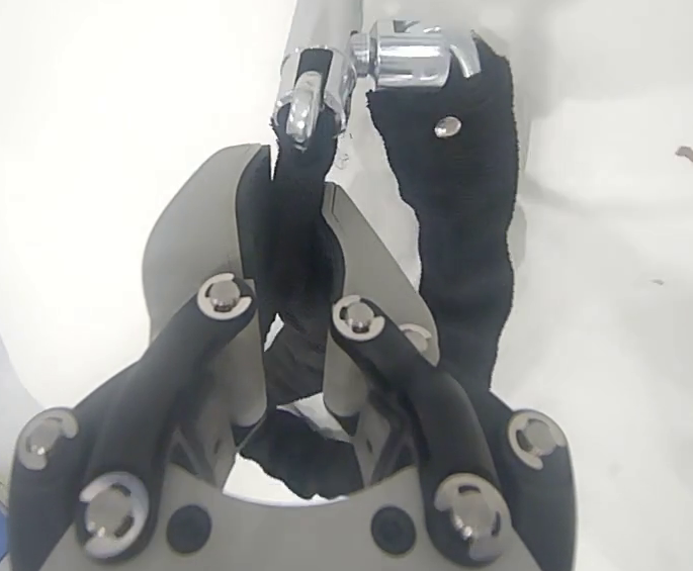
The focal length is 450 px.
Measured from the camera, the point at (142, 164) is 22.4 cm away.
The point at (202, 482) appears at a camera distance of 6.9 cm.
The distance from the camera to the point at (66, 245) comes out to 30.0 cm.
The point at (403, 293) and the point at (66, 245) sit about 29.1 cm from each other.
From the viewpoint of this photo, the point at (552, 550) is 7.3 cm away.
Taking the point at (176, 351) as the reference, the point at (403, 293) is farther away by 2.3 cm.
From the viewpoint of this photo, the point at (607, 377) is 20.2 cm away.
